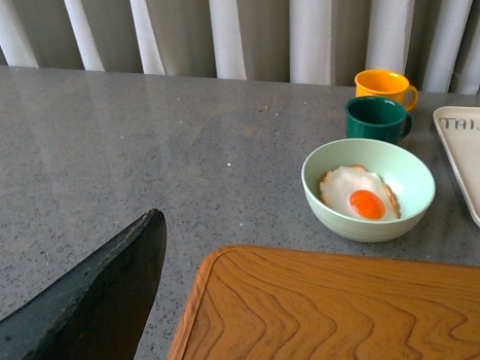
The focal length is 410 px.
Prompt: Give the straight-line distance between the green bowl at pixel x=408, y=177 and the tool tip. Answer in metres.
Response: Approximately 0.349 metres.

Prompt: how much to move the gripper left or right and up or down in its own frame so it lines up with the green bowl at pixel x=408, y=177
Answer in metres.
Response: Aligning the claw with the green bowl at pixel x=408, y=177 in the end effector's frame takes 0.116 metres to the right and 0.182 metres down.

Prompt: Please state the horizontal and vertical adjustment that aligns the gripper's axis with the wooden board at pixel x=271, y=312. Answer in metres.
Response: The gripper should go 0.023 metres to the left and 0.209 metres down.

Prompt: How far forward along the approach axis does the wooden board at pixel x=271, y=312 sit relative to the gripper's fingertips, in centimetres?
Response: 13.2 centimetres or so.

